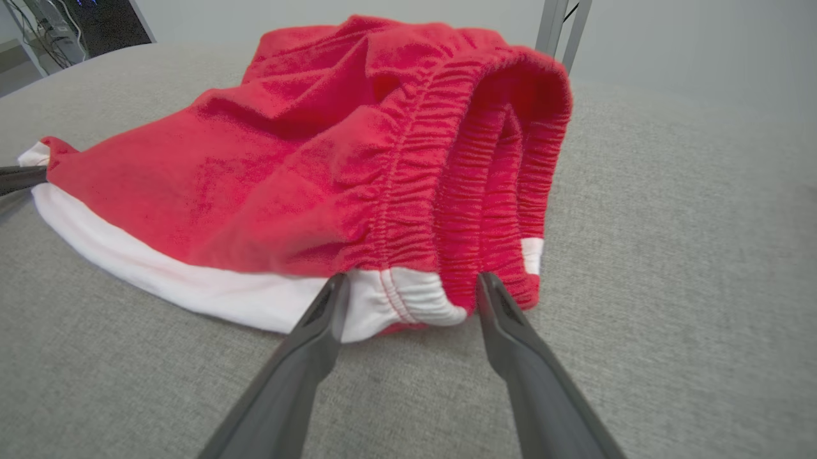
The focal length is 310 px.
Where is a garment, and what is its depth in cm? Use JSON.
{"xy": [361, 164], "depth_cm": 9.6}
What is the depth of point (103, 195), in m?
0.15
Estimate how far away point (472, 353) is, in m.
0.11
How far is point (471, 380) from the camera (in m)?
0.10
